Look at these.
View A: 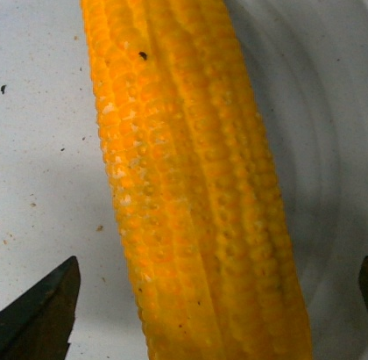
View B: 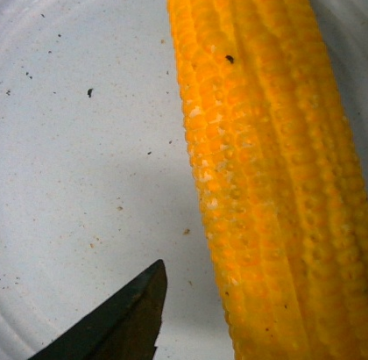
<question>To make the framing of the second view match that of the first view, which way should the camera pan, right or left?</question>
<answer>right</answer>
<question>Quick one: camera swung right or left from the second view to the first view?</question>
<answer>right</answer>
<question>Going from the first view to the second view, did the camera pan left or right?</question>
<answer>left</answer>
